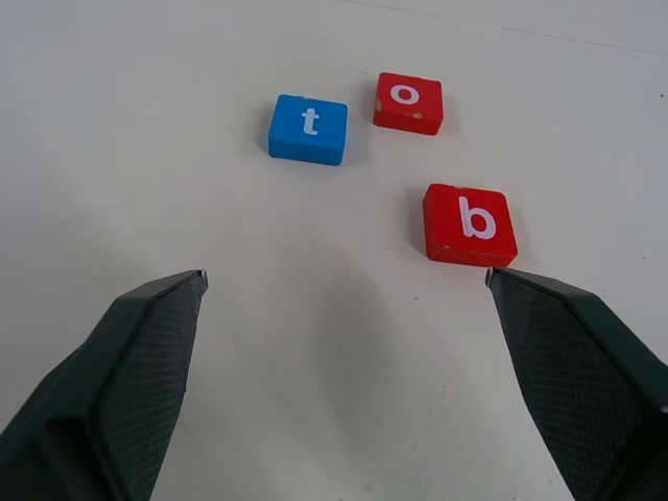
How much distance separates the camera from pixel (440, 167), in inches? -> 7.0
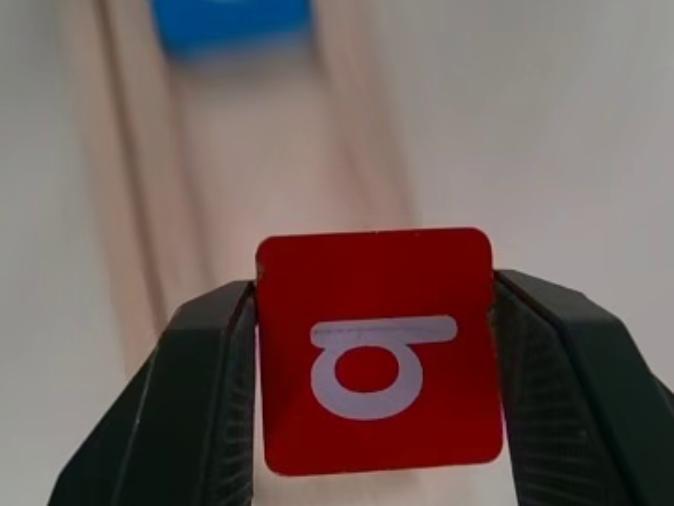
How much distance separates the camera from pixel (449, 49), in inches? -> 6.2
